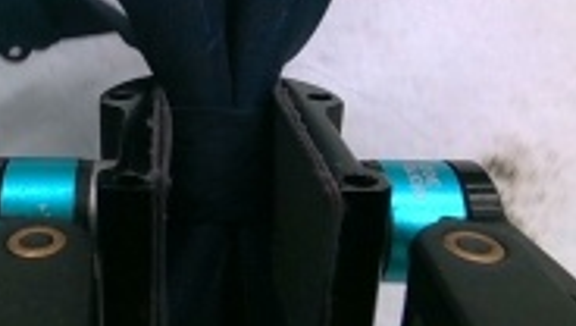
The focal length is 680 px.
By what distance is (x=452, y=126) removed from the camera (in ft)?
0.520

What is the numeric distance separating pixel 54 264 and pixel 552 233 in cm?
12.0

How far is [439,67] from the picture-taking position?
0.161 meters

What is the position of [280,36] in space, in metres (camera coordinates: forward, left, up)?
(0.096, 0.001, 0.018)

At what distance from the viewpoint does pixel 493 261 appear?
75mm

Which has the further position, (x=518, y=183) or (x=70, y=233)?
(x=518, y=183)

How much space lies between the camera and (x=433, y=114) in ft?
0.519

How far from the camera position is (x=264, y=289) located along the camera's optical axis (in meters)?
0.099

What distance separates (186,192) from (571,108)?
10.4 cm

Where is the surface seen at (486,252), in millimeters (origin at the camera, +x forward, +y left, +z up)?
(78, -20, -9)

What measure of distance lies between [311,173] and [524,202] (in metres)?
0.087

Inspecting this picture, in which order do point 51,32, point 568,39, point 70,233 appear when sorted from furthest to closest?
point 568,39
point 51,32
point 70,233

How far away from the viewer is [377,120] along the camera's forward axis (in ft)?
0.510

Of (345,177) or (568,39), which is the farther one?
(568,39)

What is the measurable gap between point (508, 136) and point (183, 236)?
0.091 metres

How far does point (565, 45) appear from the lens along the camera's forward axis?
0.552 feet

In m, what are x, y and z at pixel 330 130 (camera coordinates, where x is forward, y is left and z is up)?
(0.092, -0.005, 0.004)

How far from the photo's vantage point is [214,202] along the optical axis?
9.7 cm

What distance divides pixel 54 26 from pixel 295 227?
8.9cm

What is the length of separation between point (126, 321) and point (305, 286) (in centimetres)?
2.2

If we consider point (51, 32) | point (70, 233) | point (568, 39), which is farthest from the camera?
point (568, 39)

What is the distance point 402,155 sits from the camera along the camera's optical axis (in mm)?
155
